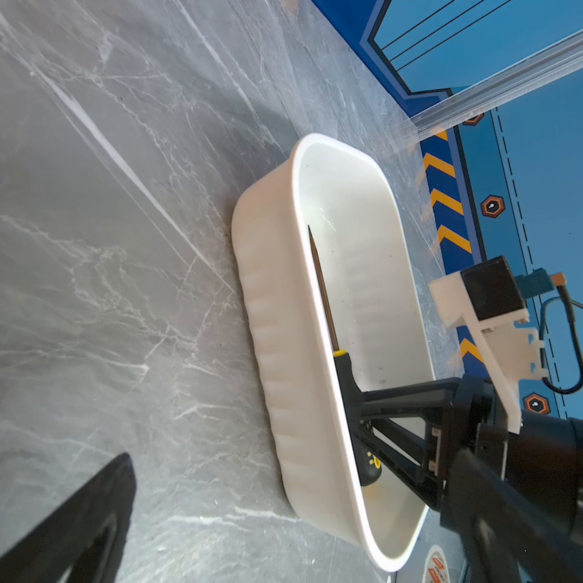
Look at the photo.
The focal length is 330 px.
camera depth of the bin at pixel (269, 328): 19.5 cm.
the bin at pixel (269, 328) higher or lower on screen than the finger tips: Higher.
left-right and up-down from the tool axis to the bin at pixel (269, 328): Left 1.5 cm; down 2.0 cm.
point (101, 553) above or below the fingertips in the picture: Below.
